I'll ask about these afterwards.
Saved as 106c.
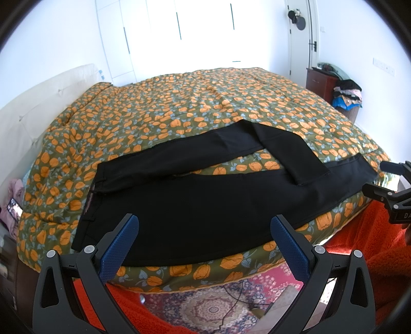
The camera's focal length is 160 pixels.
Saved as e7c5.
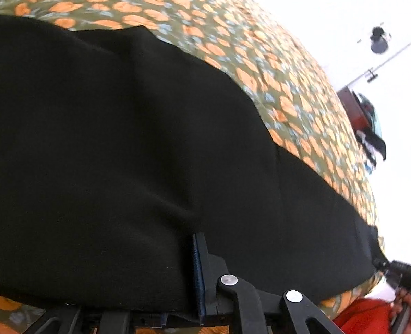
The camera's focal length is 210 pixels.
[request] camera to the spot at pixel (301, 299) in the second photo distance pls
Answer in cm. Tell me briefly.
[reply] Estimated at 6.4 cm.
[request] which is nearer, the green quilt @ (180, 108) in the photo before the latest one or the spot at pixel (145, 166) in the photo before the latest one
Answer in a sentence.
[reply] I'd say the spot at pixel (145, 166) in the photo before the latest one.
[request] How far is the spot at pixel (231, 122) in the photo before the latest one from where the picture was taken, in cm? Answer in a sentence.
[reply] That's 56.9 cm.
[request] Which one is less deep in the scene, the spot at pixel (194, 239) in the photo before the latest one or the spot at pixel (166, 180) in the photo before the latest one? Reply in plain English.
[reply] The spot at pixel (194, 239) in the photo before the latest one, I think.
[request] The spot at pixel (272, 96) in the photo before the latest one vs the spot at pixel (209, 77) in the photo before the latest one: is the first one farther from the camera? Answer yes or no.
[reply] no
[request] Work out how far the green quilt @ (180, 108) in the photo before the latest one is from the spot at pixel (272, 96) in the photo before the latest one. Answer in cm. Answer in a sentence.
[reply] I'd say 49.3 cm.
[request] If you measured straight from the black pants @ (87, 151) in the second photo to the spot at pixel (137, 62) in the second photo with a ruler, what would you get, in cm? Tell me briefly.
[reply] About 8.8 cm.
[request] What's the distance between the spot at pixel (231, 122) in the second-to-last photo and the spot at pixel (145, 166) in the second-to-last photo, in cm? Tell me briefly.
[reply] Around 34.5 cm.
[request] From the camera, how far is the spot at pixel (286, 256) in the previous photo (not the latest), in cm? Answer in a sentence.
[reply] It's roughly 7.8 cm from the lens.
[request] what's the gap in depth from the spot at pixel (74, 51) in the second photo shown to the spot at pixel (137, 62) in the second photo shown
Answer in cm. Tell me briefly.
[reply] Close to 2.9 cm.
